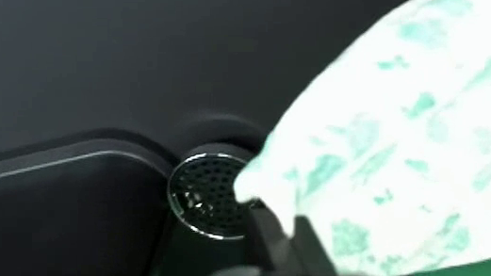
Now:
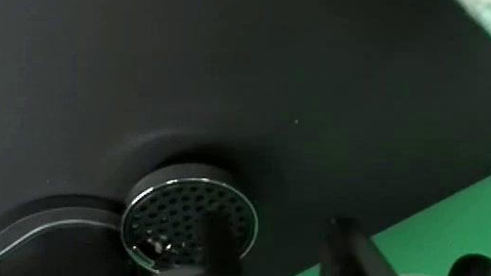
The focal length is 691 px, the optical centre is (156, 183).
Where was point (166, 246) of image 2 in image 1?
[197, 204]
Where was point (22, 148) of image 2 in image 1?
[121, 87]
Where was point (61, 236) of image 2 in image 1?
[122, 164]
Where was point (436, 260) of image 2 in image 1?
out of view
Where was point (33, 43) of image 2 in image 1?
[164, 14]
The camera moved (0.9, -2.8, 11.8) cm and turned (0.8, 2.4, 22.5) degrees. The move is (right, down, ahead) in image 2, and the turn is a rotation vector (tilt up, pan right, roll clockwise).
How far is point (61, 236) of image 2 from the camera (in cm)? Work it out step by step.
In image 1: (122, 164)
Lens distortion: small
With the camera's turn undone = (122, 164) rotated by (-0.8, -2.4, -22.5) degrees = (91, 193)
Shift in y = 193 - 236 = -43 px
Pixels from centre = 193 - 183 = 10 px
Depth = (focal length * move down - pixels from centre * move ahead) / shift = (691 * (-2.8) - 10 * 11.8) / (-43) = (-1934.8 - 118) / (-43) = -2052.8 / (-43) = 47.7 cm
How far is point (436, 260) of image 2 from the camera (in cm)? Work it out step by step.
In image 1: out of view, so can't triangulate
Estimated depth: about 48.1 cm
